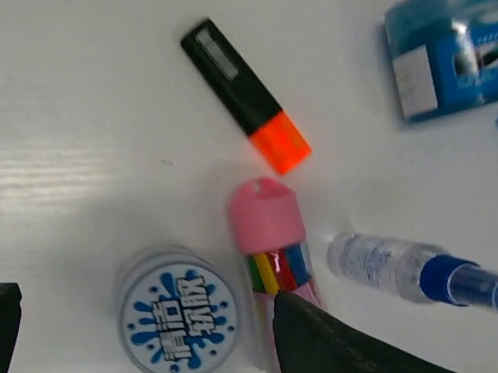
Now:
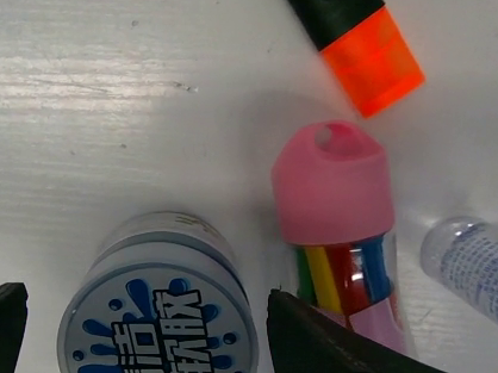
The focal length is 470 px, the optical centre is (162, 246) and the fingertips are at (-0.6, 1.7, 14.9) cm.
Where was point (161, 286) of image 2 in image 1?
[180, 275]
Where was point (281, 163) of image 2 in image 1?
[231, 204]
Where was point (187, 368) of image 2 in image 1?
[199, 328]
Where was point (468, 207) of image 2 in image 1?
[350, 227]
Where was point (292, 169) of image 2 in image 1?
[241, 206]
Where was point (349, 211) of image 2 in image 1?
[278, 229]
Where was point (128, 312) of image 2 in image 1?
[161, 294]
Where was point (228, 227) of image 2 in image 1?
[199, 250]
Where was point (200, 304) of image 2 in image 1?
[204, 284]
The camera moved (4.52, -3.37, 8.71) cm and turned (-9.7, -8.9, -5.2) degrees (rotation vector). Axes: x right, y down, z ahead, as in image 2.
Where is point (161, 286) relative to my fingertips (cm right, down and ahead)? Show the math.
Same point in image 1: (180, 275)
Lens distortion: small
Corrected for the turn = (180, 275) rotated by (9.7, 8.9, 5.2) degrees = (255, 200)
Disparity in x = 255 − 161 = 94 px
Pixels from centre = 255 − 162 = 93 px
Depth = (focal length × move right − pixels from centre × move ahead) / disparity = (470 × 4.52 − 93 × 8.71) / 94 = (2124.4 − 810.03) / 94 = 1314.37 / 94 = 14.0 cm
Right of the camera = (x − centre x) × depth / focal length = (161 − 162) × 14.0 / 470 = 0.0 cm
Down from the camera = (y − centre y) × depth / focal length = (286 − 246) × 14.0 / 470 = 1.2 cm
Offset = (right, down, depth) − fingertips = (0.0, 1.2, 14.0) − (-0.6, 1.7, 14.9) = (0.6, -0.5, -0.9) cm
Would closing now pinch that exact spot? maybe
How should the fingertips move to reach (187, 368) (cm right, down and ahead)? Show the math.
Same point in image 1: (199, 328)
Lens distortion: small
Corrected for the turn = (199, 328) rotated by (9.7, 8.9, 5.2) degrees = (269, 255)
Disparity in y = 255 − 368 = -113 px
Pixels from centre = 255 − 246 = 9 px
Depth = (focal length × move down − pixels from centre × move ahead) / disparity = (470 × (-3.37) − 9 × 8.71) / (-113) = (-1583.9 − 78.39) / (-113) = -1662.29 / (-113) = 14.7 cm
Right of the camera = (x − centre x) × depth / focal length = (187 − 162) × 14.7 / 470 = 0.8 cm
Down from the camera = (y − centre y) × depth / focal length = (368 − 246) × 14.7 / 470 = 3.8 cm
Offset = (right, down, depth) − fingertips = (0.8, 3.8, 14.7) − (-0.6, 1.7, 14.9) = (1.4, 2.1, -0.2) cm
Would closing now pinch that exact spot? maybe
